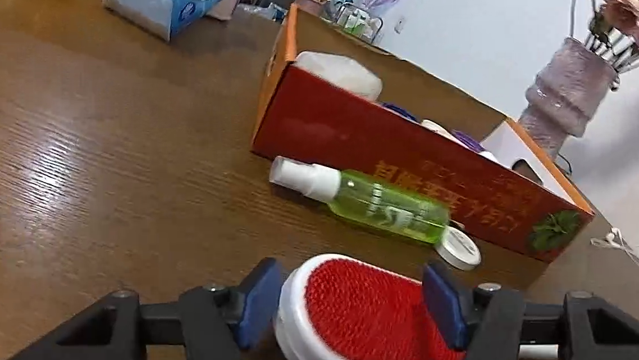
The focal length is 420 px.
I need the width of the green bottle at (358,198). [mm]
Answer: 31 mm
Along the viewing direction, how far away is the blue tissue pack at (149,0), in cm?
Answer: 34.2 cm
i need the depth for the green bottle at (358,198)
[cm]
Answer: 26.9 cm
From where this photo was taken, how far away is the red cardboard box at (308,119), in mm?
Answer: 277 mm
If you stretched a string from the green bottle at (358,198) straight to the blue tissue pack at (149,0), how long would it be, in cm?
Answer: 27.6 cm
